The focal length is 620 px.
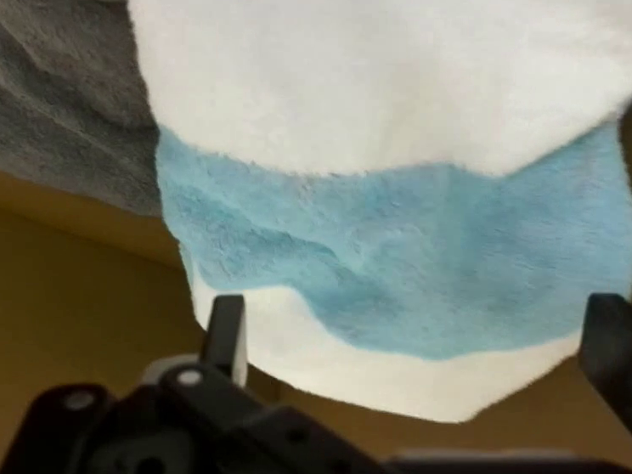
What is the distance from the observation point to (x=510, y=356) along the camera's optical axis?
257 mm

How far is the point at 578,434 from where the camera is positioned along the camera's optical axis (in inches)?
12.52

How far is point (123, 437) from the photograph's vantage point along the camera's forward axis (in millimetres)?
108

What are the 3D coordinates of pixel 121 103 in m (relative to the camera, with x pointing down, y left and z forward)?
(-0.075, 0.109, 0.350)

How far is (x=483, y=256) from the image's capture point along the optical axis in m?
0.23

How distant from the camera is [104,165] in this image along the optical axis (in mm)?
376

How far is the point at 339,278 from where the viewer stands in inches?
9.55

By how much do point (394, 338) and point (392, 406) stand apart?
6.5 cm

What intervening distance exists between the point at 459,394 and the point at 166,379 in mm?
200

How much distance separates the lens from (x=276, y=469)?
85 mm

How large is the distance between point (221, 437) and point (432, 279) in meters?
0.15

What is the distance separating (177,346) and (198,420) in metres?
0.44

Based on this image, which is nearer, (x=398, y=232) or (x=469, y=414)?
(x=398, y=232)

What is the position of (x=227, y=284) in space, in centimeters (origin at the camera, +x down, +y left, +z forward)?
(2.0, 3.6, 25.2)

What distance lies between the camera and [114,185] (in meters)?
0.39

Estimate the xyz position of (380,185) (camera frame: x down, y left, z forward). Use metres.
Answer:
(-0.018, -0.022, 0.218)

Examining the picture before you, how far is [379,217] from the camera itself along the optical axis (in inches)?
8.66

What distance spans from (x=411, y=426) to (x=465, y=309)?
0.19 metres

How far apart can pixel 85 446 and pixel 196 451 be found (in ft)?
0.07
